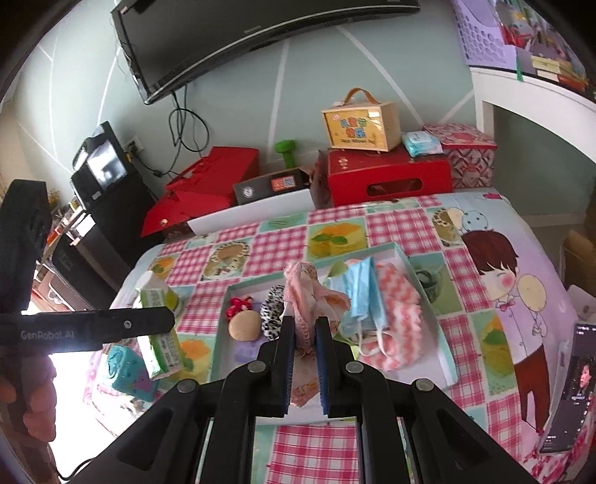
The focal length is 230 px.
Operator: How far is the spot at (479, 206) from me, looking through this camera? Tell me briefly.
Robot: I'd estimate 357 millimeters.
Operator: Please determine how far apart the spot at (176, 295) and the spot at (157, 363) are. Tell me briefly.
Robot: Around 349 millimeters, point to point.
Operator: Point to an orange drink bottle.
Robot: I can't spot any orange drink bottle.
Operator: Where in the image can you see a pink frilly cloth?
Robot: (304, 294)
